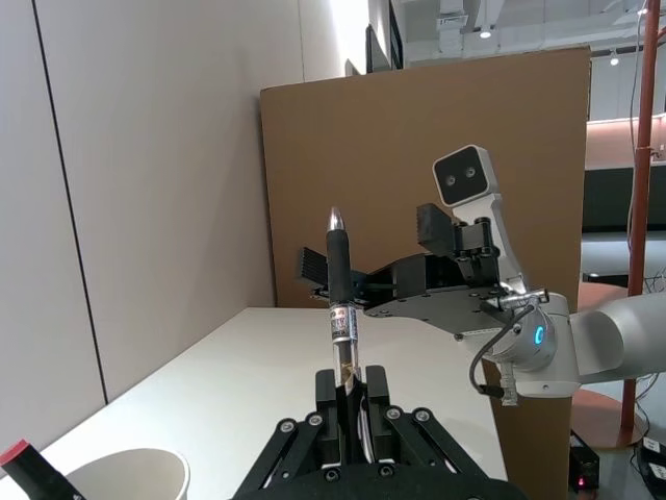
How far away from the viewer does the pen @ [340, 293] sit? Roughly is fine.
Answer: 20 cm
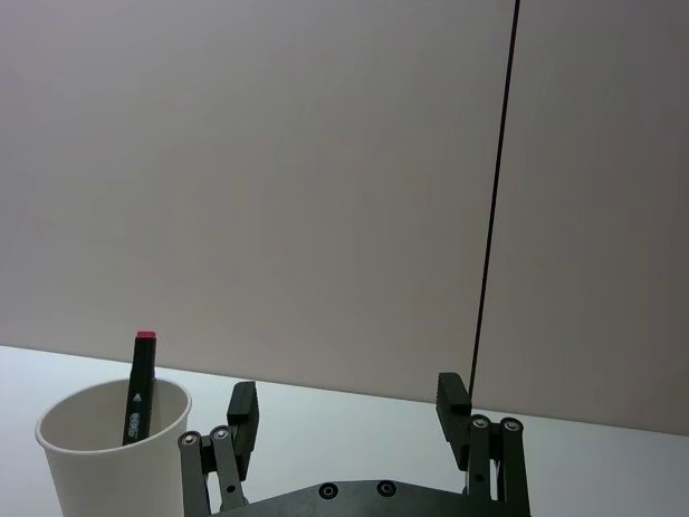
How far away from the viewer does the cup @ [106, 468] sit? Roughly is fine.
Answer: 25 cm
